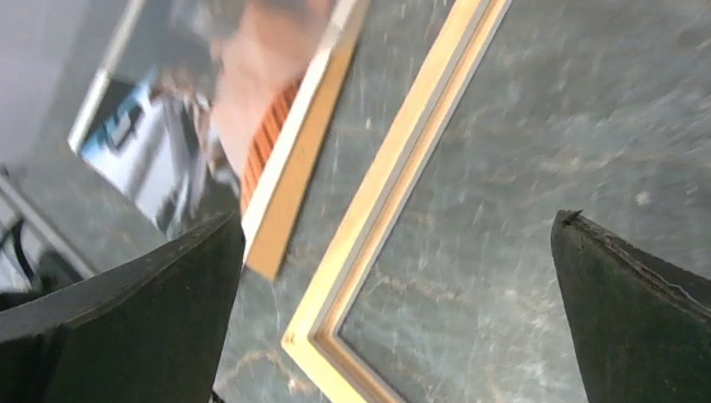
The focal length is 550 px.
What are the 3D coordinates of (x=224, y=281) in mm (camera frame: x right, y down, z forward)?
(-31, 19, 138)

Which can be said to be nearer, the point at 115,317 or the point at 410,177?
the point at 115,317

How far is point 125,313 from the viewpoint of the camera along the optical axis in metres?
0.092

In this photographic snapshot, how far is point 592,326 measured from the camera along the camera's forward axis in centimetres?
11.8

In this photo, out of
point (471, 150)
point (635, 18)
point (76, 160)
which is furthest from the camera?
point (76, 160)

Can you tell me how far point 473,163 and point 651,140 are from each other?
9.1cm

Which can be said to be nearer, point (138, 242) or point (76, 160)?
point (138, 242)

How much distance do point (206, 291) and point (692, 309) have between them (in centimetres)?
9.5

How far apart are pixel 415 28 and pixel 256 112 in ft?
0.460

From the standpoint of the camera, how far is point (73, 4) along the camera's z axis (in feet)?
2.212

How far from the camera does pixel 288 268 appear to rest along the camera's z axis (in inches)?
14.65

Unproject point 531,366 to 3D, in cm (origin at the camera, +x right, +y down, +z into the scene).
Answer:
(8.4, 7.8, 26.1)

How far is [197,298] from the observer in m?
0.121

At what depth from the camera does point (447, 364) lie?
0.289m

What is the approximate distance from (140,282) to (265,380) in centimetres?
29.1

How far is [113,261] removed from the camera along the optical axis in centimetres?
50.9

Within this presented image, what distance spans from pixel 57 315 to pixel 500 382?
229 millimetres

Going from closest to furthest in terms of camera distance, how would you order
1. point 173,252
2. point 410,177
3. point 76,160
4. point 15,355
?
point 15,355 < point 173,252 < point 410,177 < point 76,160

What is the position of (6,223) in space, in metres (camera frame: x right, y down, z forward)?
(-0.398, 0.023, 0.666)

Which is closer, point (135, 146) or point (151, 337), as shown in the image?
point (151, 337)

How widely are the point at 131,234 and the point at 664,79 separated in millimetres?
432

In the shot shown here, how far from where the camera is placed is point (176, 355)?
4.38 inches

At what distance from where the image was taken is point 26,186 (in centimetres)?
65.6
